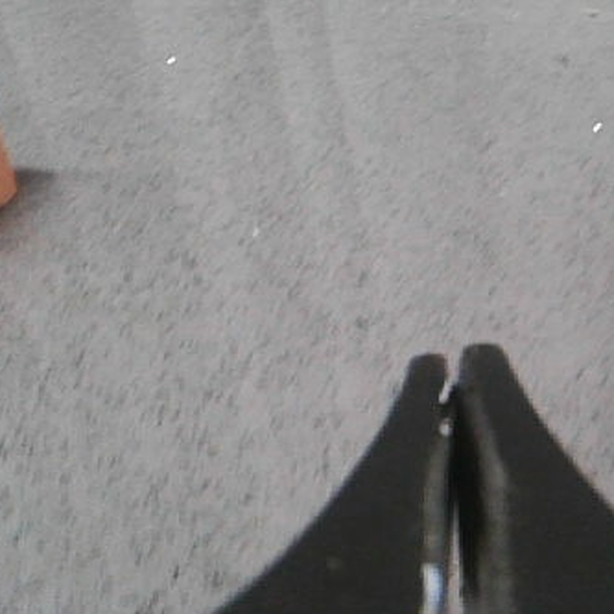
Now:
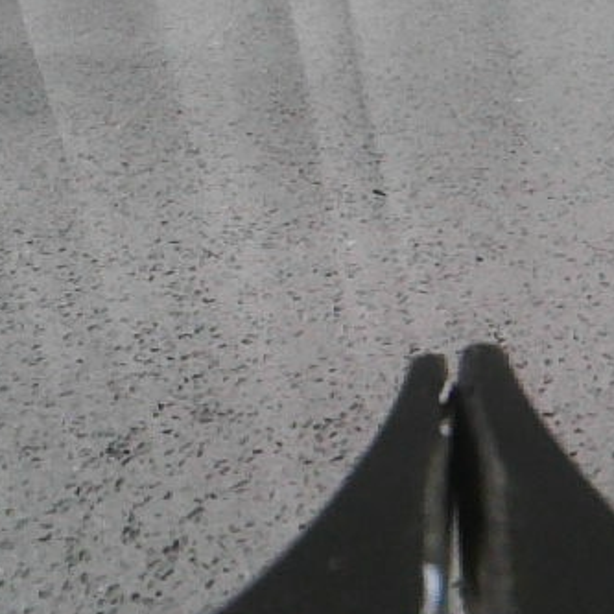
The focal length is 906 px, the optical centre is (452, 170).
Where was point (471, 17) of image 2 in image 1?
[445, 90]
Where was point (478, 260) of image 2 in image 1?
hidden
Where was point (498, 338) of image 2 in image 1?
hidden
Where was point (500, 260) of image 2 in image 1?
hidden
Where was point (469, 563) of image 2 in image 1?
on the gripper
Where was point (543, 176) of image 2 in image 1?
[507, 309]
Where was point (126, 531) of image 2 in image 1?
out of view
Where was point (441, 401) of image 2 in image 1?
on the gripper
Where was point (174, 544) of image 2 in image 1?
out of view
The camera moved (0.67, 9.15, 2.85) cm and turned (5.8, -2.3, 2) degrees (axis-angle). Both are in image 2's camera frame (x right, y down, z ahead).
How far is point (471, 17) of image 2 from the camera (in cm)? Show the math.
In image 1: (445, 90)
Lens distortion: small
Without the rotation = (445, 90) rotated by (-5.8, 2.3, -2) degrees = (480, 182)
Parallax in y = 182 − 17 = 165 px
Pixels from centre = 182 − 170 = 12 px
Depth = (focal length × move down − pixels from centre × move ahead) ÷ parallax = (906 × 9.15 − 12 × 2.85) ÷ 165 = (8289.9 − 34.2) ÷ 165 = 8255.7 ÷ 165 = 50.0 cm
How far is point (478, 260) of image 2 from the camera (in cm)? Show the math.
In image 1: hidden, so can't triangulate
Estimated depth ≈ 28.6 cm
